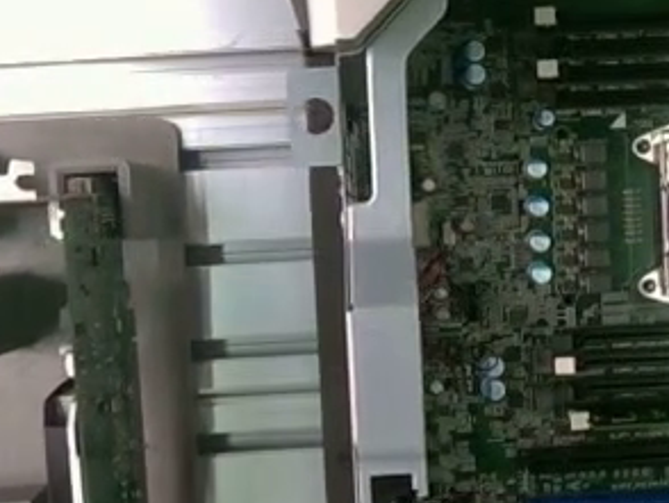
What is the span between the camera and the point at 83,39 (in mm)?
379

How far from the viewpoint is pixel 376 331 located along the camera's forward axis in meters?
0.208

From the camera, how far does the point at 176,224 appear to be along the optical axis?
376 millimetres

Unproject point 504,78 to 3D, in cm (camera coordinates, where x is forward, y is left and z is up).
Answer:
(35.2, -6.7, 6.8)

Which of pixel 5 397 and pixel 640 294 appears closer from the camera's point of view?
pixel 640 294

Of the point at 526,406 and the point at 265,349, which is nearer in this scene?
the point at 526,406

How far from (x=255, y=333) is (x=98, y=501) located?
3.88 inches

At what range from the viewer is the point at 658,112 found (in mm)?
349

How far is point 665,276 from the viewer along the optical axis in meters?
0.349

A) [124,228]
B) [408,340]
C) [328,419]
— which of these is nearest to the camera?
[408,340]

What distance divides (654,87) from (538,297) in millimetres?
95

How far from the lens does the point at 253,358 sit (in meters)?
0.380

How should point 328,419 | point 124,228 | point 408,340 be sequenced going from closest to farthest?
1. point 408,340
2. point 124,228
3. point 328,419

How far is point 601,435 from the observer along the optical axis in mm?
354

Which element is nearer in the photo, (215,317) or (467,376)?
(467,376)

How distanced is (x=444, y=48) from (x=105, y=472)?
203 millimetres

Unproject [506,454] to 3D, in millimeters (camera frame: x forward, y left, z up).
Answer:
(357, -70, -82)

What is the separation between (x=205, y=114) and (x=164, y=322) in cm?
8.8

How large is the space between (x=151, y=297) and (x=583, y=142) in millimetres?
187

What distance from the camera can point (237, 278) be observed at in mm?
379

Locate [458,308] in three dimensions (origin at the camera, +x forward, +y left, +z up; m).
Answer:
(0.354, -0.050, -0.023)

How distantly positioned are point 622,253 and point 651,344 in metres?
0.038

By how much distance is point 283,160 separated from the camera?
37.7 centimetres
